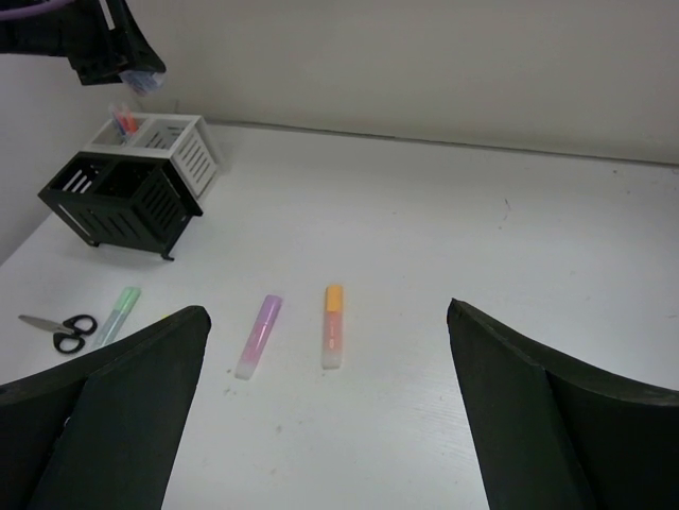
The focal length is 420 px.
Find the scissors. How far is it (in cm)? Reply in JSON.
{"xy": [69, 332], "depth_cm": 63.3}
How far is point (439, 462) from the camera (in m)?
0.449
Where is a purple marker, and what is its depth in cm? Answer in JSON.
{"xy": [272, 303], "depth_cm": 60.0}
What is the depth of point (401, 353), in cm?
53.0
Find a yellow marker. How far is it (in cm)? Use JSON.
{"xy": [331, 360], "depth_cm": 53.6}
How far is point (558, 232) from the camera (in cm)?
59.8
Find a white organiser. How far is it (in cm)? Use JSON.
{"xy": [180, 138], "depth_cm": 67.3}
